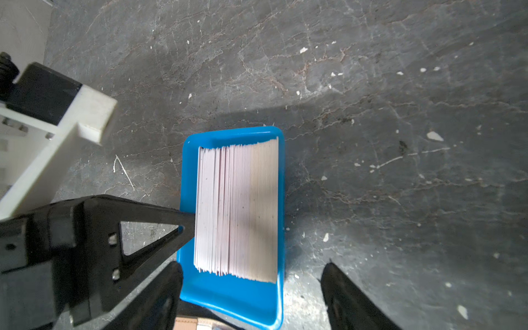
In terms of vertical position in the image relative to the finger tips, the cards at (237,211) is further up.
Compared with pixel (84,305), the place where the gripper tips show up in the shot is higher.
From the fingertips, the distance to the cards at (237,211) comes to 4.1 centimetres.
